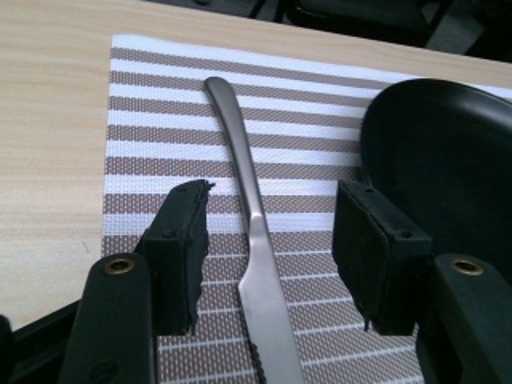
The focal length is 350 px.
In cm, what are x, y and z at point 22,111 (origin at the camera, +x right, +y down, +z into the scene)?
(-12.3, -4.3, 17.7)

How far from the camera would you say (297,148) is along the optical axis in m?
0.219

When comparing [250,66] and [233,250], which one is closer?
[233,250]

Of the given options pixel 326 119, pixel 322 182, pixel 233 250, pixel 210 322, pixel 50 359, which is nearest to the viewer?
pixel 50 359

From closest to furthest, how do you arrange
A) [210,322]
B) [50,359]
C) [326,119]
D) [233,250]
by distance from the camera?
1. [50,359]
2. [210,322]
3. [233,250]
4. [326,119]

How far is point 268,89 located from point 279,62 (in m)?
0.036

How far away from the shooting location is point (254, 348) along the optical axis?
5.75 inches

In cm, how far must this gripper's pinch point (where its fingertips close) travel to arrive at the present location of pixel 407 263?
4.8

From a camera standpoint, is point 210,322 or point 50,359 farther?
point 210,322

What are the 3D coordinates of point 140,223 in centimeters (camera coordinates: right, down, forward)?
(-5.5, 1.5, 16.2)

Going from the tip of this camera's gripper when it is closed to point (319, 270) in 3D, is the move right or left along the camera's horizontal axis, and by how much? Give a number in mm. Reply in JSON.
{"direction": "right", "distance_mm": 26}

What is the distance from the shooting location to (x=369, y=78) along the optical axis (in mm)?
288

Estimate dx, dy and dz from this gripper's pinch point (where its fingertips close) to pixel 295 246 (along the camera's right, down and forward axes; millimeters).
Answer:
(15, 20, 66)

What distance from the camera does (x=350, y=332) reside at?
163mm

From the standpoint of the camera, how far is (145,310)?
5.8 centimetres

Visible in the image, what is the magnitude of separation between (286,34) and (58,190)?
218 mm

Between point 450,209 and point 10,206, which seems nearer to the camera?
point 10,206

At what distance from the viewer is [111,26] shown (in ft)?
0.766

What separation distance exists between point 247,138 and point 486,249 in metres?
0.156

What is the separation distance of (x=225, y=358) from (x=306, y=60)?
0.225 metres

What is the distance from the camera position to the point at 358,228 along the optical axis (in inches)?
3.54

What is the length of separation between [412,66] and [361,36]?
2.045 feet

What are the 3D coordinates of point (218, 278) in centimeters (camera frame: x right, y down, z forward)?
(-1.7, 3.9, 15.9)

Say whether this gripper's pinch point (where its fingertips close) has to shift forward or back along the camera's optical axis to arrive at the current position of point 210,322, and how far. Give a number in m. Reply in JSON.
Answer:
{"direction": "forward", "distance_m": 0.033}

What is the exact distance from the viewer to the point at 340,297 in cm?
17.1

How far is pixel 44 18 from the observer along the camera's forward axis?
0.219 meters

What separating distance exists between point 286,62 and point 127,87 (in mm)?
123
